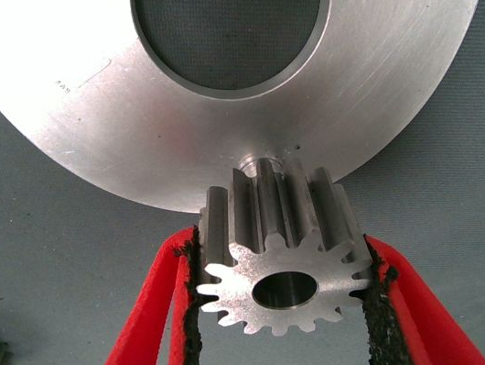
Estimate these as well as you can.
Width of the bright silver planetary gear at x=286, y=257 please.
37 mm
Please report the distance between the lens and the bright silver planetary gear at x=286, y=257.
75 mm
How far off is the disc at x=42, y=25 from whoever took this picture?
82 mm
